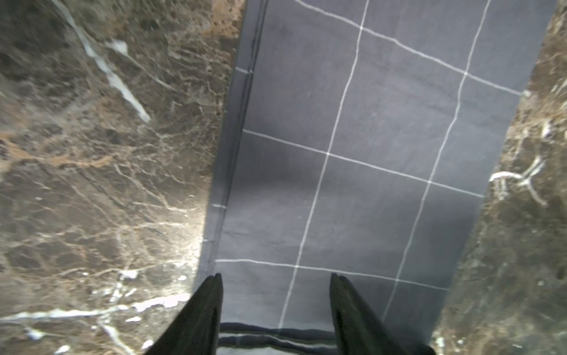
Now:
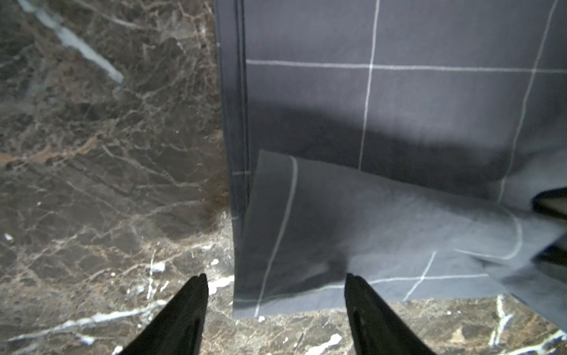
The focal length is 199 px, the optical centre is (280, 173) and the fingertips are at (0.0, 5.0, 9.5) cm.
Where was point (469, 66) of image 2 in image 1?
[391, 169]
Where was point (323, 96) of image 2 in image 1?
[291, 165]
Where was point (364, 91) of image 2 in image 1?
[321, 169]
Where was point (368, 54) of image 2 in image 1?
[327, 145]
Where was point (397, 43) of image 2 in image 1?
[347, 142]
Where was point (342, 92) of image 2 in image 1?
[305, 165]
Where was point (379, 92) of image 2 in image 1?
[331, 171]
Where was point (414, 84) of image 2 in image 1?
[354, 171]
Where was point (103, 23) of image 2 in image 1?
[147, 79]
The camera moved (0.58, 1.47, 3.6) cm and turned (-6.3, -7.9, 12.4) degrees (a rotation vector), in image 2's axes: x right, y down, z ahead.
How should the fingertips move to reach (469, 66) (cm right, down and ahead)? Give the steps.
Match in image 1: (391, 169)
Lens distortion: small, but non-square pixels can throw off triangulation
Depth ≈ 10.0 cm
Right of the camera ≈ 9.6 cm
Down from the camera ≈ -5.0 cm
Offset = (right, down, depth) - fingertips = (9.6, -5.0, 10.0) - (0.0, 5.0, 9.5) = (9.6, -10.0, 0.5) cm
Would the fingertips close on that exact spot? no
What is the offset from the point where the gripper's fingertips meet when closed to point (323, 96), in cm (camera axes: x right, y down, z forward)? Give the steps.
Match in image 1: (291, 165)
Lens distortion: small, but non-square pixels can throw off triangulation
Depth ≈ 9.6 cm
Right of the camera ≈ 2.1 cm
Down from the camera ≈ -3.5 cm
Offset = (right, down, depth) - fingertips = (2.1, -3.5, 9.6) - (0.0, 5.0, 9.5) = (2.1, -8.5, 0.1) cm
Would the fingertips close on that exact spot? no
